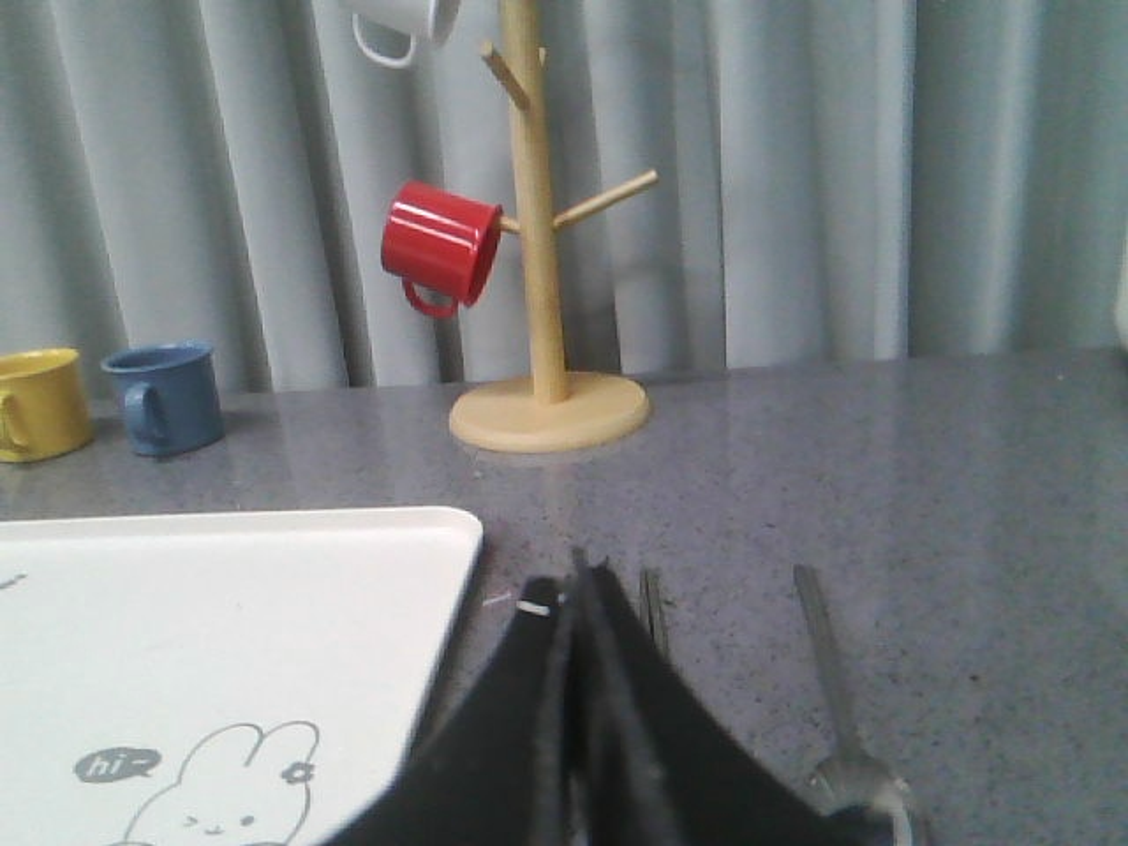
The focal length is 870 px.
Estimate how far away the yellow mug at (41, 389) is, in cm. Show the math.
True size: about 8.6 cm
Edge pixels: (39, 349), (47, 457)
Size in pixels = sqrt((47 - 39)^2 + (457 - 349)^2) = 108 px
Distance from the camera = focal length * true size / size in pixels = 870 * 8.6 / 108 = 69.3 cm
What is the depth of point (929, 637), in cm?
35.6
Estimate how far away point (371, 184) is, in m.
0.71
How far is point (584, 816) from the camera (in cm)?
9.5
